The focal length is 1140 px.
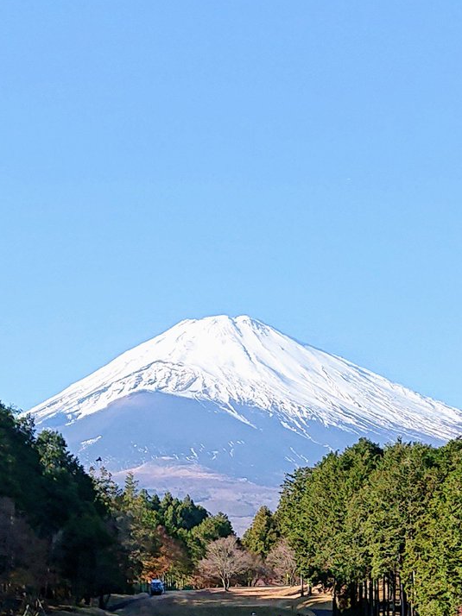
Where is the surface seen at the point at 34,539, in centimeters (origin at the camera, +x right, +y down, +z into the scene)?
(-1113, 1317, 6374)

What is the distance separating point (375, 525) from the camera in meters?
78.8

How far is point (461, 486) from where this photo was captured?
211 feet

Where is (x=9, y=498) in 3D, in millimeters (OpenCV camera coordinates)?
(-12922, 11087, 65421)

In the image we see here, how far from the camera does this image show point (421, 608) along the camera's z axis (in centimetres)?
6777

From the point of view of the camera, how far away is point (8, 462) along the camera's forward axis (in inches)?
3090

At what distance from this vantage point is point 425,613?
66.7 metres

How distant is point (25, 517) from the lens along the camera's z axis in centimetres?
7445

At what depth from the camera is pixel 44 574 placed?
75022 millimetres

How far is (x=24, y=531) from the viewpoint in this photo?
62.6 m

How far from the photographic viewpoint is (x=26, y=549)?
197ft

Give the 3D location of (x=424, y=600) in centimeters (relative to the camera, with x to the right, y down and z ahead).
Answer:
(1141, 1725, 6681)
